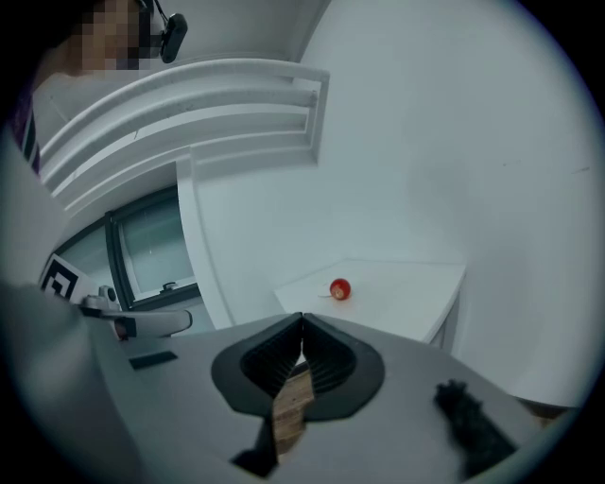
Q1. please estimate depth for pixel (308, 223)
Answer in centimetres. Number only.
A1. 103

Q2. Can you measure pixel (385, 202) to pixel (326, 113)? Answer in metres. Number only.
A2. 0.75

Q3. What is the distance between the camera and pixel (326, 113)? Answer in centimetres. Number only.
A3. 79

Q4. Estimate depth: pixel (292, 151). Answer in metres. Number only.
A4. 1.05

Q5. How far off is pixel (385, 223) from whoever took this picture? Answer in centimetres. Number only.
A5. 70

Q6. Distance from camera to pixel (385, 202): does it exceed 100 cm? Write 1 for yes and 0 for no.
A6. 0

